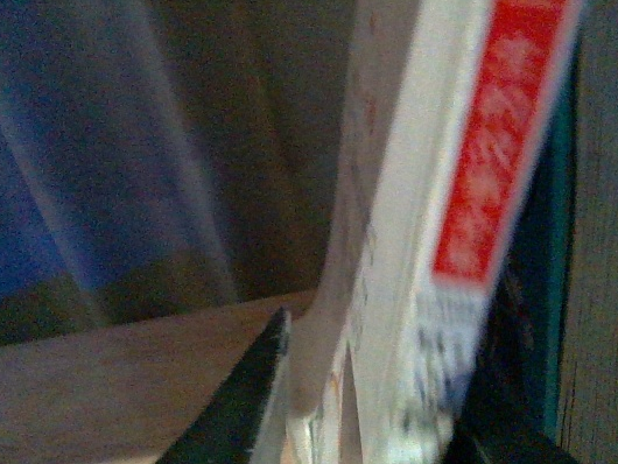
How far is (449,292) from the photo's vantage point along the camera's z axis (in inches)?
2.44

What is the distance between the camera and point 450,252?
61 mm

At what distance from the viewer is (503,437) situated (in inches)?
2.45

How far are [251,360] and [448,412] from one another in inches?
1.22

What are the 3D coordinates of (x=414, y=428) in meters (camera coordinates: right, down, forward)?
(0.015, 0.028, 0.066)

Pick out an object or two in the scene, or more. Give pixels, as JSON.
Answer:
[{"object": "thin dark teal book", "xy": [555, 232]}]

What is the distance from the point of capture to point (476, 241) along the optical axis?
6.1 centimetres

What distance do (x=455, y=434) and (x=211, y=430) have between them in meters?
0.035

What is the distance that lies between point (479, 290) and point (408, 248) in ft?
0.035

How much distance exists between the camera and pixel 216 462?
61mm

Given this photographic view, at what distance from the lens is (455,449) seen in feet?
0.224

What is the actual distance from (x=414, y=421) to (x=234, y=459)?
0.026 m

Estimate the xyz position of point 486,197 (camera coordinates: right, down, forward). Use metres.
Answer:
(0.022, -0.004, 0.059)

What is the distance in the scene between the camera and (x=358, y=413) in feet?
0.266

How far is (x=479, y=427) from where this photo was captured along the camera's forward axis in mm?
64
